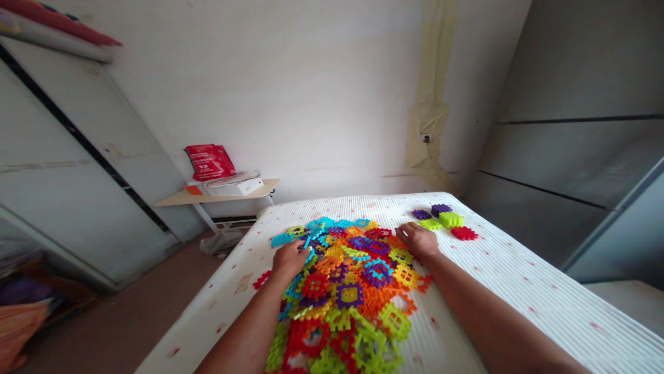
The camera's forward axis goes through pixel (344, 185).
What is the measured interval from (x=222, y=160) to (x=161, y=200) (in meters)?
0.615

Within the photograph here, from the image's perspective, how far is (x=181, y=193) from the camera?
127.6cm

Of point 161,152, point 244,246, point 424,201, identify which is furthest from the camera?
point 161,152

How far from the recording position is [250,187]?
1163 mm

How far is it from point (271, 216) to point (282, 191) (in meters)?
0.979

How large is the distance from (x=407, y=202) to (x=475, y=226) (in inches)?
9.35

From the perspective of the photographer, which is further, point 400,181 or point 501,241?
point 400,181

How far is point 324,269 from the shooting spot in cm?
36.2

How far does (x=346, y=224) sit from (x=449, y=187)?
4.260 feet

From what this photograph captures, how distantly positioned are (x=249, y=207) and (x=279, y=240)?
136.5 centimetres

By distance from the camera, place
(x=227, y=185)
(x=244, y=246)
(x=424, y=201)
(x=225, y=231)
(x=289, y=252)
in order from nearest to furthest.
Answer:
(x=289, y=252), (x=244, y=246), (x=424, y=201), (x=227, y=185), (x=225, y=231)

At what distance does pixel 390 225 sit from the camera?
562 mm

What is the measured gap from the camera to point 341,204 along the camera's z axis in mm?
724

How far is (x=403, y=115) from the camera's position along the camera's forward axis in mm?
1149

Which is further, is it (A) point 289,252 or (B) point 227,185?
(B) point 227,185

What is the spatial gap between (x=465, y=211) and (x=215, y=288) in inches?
31.51

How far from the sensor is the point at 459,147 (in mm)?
1256

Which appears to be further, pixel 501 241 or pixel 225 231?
pixel 225 231

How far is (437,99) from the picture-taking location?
1.092 meters

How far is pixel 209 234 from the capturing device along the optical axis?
5.003 feet

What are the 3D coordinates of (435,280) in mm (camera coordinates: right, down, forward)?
(191, 265, 342)

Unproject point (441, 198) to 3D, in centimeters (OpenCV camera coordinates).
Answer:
(41.4, 7.5, 70.2)

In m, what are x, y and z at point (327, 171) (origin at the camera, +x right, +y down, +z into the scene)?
(-0.158, -0.163, 1.518)
